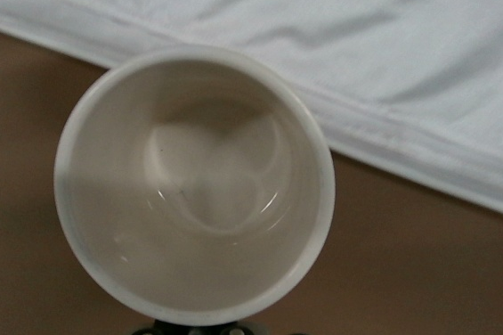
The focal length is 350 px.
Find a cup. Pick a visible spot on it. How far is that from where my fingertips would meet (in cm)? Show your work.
Where the fingertips would meet: pixel (200, 306), depth ≈ 16.4 cm
Cup: pixel (194, 167), depth ≈ 19.8 cm
Ahead = object depth − fingertip depth = 19.8 − 16.4 = 3.4 cm
Right of the fingertips ≈ -0.5 cm
Down from the fingertips ≈ -6.7 cm
Distance = √(ahead² + right² + down²) = √(3.4² + (-0.5)² + (-6.7)²) = 7.5 cm
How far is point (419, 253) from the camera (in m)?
0.286
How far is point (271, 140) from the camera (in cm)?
18.9
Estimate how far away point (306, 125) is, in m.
0.119
